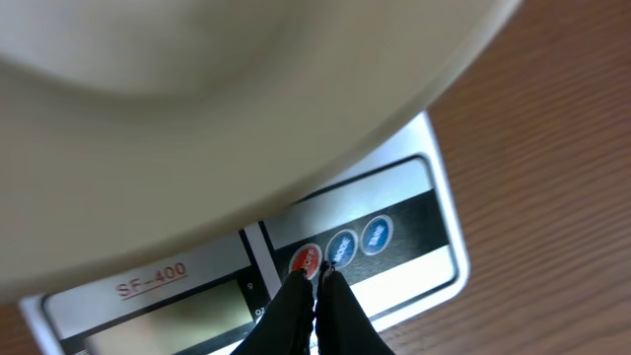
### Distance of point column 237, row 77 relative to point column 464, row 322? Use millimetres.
approx. 141 millimetres

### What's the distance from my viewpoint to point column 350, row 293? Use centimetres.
approx. 7.8 centimetres

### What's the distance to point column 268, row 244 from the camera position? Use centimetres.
approx. 11.4 centimetres

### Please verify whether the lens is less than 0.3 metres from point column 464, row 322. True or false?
true

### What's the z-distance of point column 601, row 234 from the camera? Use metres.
approx. 0.158 metres

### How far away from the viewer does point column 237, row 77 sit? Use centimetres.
approx. 9.8 centimetres

